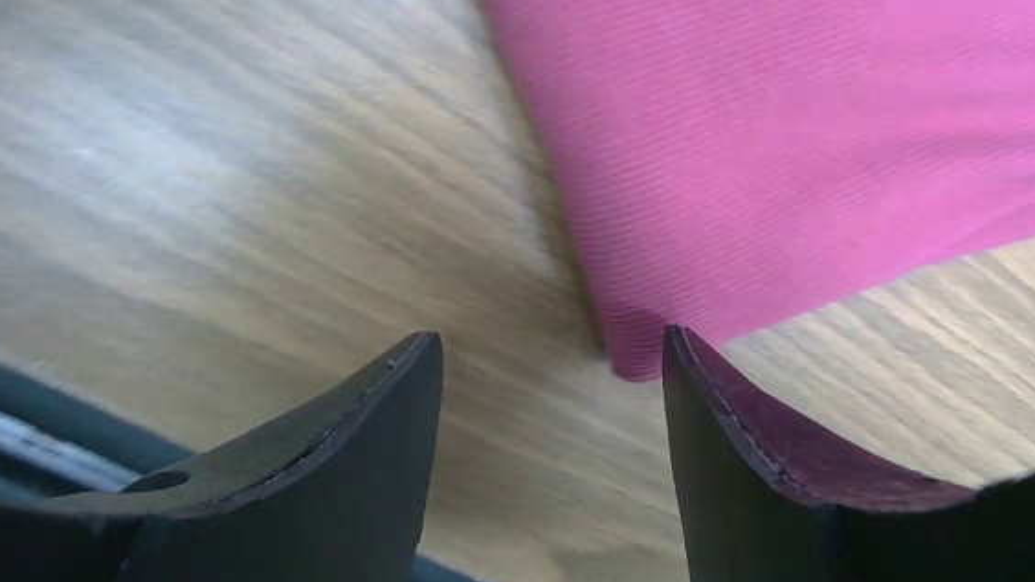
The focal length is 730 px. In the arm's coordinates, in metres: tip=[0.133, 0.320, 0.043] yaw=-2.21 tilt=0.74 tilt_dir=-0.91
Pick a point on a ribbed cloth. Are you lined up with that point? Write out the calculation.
Ribbed cloth: at (826, 52)
Where the gripper would land, going straight down: (534, 325)
Offset right in the image ~ 0.057 m
Offset up in the image ~ 0.060 m
Image right, in the arm's axes = (cos(yaw), sin(yaw)) = (cos(-2.21), sin(-2.21)) = (-0.597, -0.803)
Image up, in the arm's axes = (-sin(yaw), cos(yaw)) = (0.803, -0.597)
Move = offset right * image right + offset up * image up = 0.057 * (-0.597, -0.803) + 0.060 * (0.803, -0.597) = (0.014, -0.082) m
Goal = tip + move = (0.133, 0.320) + (0.014, -0.082) = (0.147, 0.238) m
Distance to move = sqrt(0.014**2 + (-0.082)**2) = 0.083 m
Lined up (within 0.02 m)? 0.083 >= 0.02, so no
